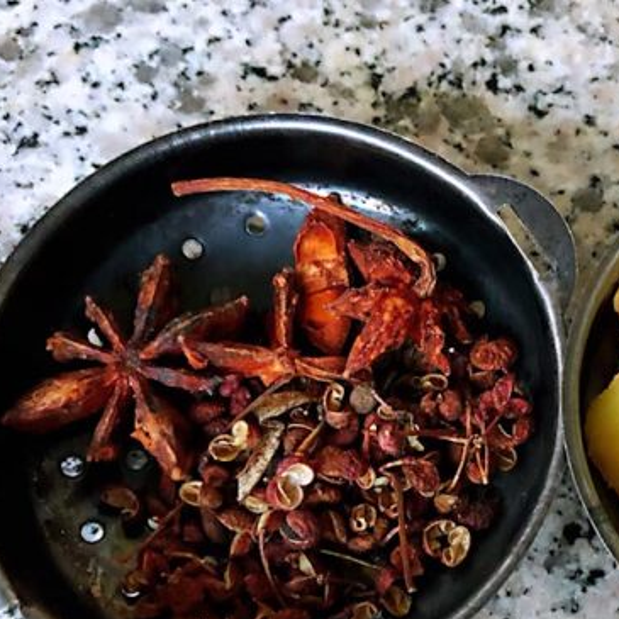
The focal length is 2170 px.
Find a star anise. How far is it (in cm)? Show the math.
Pixel: (128, 373)
Edge pixels: (27, 431), (243, 297)
Size in pixels = √((243 - 27)² + (431 - 297)²) = 254 px
Real size ≈ 3.2 cm
Distance from the camera = focal length · real size / size in pixels = 2170 · 3.2 / 254 = 27.3 cm
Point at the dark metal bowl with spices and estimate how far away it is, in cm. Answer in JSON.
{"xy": [260, 407], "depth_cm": 27.5}
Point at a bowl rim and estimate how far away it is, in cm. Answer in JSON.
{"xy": [36, 246], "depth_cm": 27.3}
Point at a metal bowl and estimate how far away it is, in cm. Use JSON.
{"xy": [234, 258], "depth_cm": 29.2}
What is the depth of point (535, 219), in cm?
27.3
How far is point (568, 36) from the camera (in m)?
0.307
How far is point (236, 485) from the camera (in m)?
0.275
